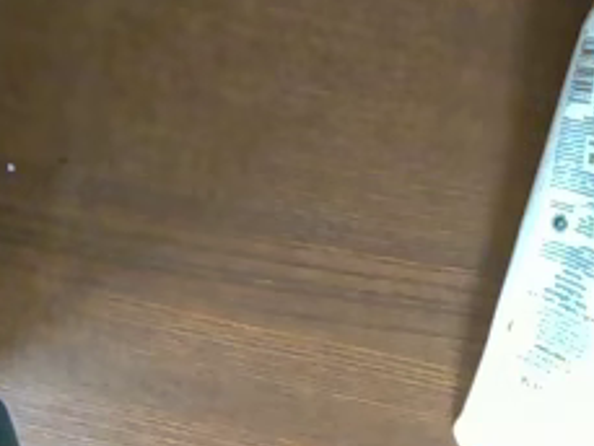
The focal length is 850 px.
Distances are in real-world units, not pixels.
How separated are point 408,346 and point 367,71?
117mm

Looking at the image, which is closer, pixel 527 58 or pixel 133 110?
pixel 527 58

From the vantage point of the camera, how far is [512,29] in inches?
13.43

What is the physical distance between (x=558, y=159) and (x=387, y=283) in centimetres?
9.1

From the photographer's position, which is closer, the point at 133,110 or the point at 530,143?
the point at 530,143

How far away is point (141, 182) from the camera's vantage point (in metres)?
0.370

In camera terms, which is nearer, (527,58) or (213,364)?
(527,58)

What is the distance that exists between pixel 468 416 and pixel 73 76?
0.711 ft

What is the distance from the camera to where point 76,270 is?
0.377 m

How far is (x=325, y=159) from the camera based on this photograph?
357 millimetres

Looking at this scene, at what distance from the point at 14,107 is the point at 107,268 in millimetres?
78

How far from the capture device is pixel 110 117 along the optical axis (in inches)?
14.55

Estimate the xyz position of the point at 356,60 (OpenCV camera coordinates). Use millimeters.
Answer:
(26, -68, 352)

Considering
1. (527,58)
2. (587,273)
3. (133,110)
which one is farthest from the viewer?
(133,110)

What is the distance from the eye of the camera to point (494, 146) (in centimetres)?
34.6

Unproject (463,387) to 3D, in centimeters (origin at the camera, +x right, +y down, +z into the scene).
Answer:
(7.1, 6.9, 35.7)

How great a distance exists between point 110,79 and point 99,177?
0.137 feet

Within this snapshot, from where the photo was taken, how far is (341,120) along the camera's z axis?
355 millimetres

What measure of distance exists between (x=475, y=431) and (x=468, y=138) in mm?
120

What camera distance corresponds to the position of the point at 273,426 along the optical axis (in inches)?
14.57

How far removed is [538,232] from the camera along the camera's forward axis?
32.0 centimetres

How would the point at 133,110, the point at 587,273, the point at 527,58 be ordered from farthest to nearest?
the point at 133,110, the point at 527,58, the point at 587,273

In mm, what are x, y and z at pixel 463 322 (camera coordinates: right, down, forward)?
(71, 42, 354)
